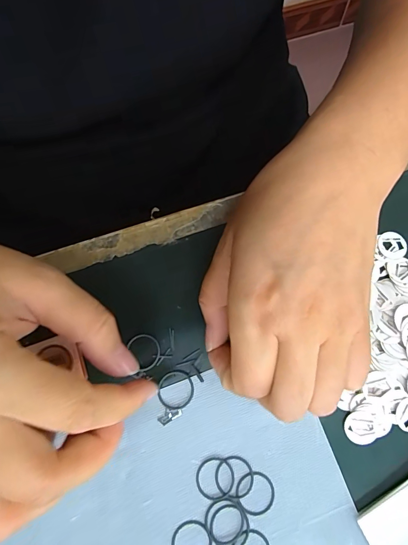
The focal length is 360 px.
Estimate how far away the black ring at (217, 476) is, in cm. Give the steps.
Edge pixels: (215, 456), (215, 501)
True size ≈ 2.4 cm
Apparent size = 501 - 456 = 45 px
Depth = focal length * true size / apparent size = 360 * 2.4 / 45 = 19.2 cm
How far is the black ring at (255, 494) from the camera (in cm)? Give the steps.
Edge pixels: (255, 471), (255, 517)
True size ≈ 2.4 cm
Apparent size = 517 - 471 = 46 px
Depth = focal length * true size / apparent size = 360 * 2.4 / 46 = 18.8 cm
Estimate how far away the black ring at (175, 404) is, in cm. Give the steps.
Edge pixels: (175, 369), (175, 410)
True size ≈ 2.3 cm
Apparent size = 410 - 369 = 41 px
Depth = focal length * true size / apparent size = 360 * 2.3 / 41 = 20.2 cm
